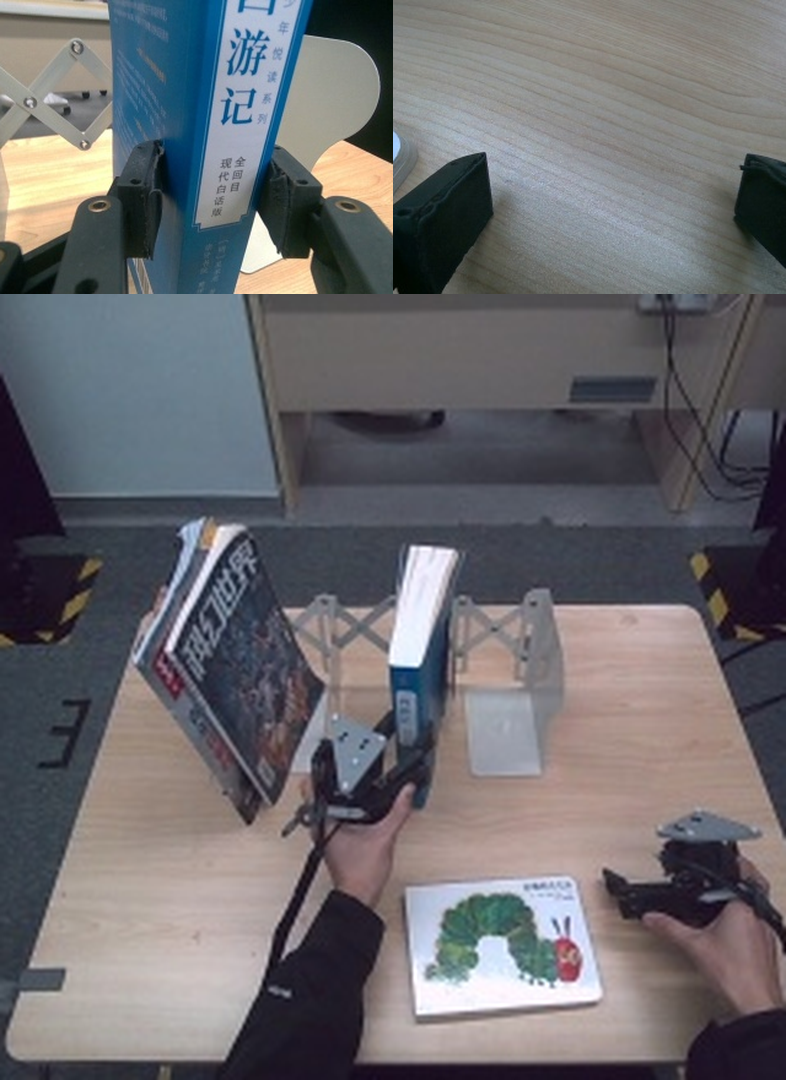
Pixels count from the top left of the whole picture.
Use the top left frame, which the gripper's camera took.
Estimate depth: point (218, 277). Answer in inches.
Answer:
approximately 3.9 in
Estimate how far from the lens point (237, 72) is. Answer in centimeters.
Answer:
approximately 6.4 cm
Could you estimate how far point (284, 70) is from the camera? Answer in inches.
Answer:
approximately 2.7 in
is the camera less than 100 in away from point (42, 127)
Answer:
yes
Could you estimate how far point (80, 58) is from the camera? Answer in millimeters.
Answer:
approximately 208 mm
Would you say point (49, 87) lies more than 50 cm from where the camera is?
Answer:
no
